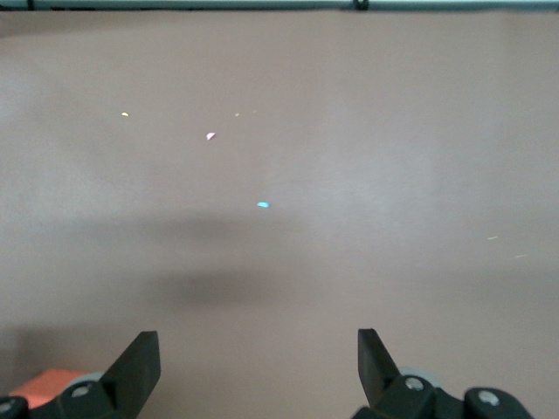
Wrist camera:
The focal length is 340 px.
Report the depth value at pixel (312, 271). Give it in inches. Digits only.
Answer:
16.3
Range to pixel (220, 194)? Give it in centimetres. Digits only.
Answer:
41.6
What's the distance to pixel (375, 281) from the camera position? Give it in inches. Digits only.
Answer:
16.3
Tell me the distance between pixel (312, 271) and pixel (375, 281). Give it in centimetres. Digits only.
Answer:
7.8
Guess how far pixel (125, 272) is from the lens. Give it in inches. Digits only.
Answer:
16.5
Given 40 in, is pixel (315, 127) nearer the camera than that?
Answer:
yes
